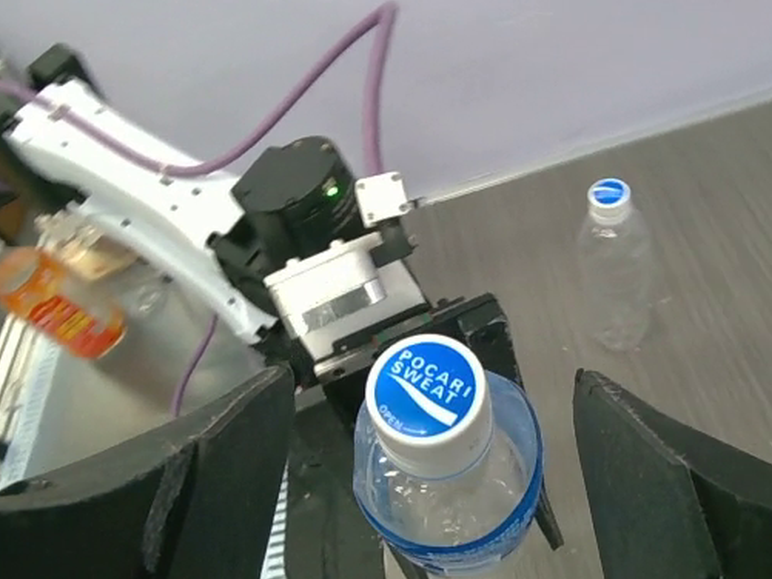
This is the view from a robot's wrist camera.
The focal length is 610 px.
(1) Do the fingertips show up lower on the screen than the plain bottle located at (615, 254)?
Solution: yes
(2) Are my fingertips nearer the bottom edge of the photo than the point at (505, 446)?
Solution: no
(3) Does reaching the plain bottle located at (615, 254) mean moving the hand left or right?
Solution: right
